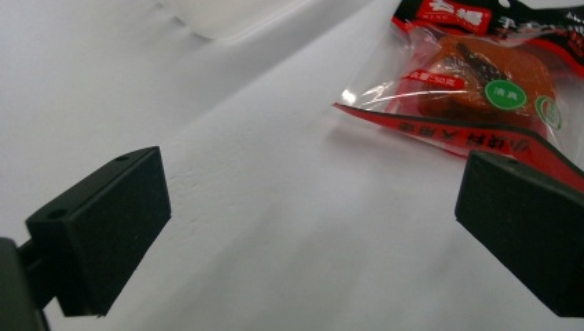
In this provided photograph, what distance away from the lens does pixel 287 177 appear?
0.147 meters

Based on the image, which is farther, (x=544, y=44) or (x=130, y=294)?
(x=544, y=44)

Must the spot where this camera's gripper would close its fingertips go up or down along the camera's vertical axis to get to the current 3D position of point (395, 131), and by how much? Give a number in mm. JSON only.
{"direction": "up", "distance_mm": 20}

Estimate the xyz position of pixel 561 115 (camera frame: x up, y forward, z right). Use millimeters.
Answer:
(23, 133, 121)

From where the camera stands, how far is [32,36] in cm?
21.8

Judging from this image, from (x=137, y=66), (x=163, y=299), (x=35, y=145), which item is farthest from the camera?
(x=137, y=66)

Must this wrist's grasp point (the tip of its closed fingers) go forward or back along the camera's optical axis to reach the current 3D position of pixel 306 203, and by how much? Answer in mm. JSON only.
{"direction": "forward", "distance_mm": 28}

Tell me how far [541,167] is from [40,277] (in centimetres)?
16.6

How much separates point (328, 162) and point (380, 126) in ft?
0.119

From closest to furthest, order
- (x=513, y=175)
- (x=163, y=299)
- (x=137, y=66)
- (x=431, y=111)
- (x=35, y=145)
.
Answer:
(x=513, y=175), (x=163, y=299), (x=431, y=111), (x=35, y=145), (x=137, y=66)

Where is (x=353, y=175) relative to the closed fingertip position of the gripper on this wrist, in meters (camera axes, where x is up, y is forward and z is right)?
(-0.003, 0.034, 0.020)

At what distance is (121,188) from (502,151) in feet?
0.485

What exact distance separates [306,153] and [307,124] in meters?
0.018

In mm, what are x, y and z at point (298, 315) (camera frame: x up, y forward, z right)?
(-58, 117, 2)

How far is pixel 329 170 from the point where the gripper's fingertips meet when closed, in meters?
0.037

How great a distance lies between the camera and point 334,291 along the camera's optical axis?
120 mm

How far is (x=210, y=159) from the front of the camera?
0.509ft

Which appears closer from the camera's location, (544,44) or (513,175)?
(513,175)

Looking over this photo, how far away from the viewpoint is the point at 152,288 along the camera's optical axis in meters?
0.124

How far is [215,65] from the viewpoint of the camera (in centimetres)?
19.0

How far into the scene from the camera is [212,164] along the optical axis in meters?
0.153

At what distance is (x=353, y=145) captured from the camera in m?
0.155

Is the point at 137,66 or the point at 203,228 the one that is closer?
the point at 203,228

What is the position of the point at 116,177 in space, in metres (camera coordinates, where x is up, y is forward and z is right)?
(-0.003, 0.070, -0.042)

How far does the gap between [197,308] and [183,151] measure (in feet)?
0.257

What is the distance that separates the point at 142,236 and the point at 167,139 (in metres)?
0.095

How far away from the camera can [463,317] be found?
0.113 meters
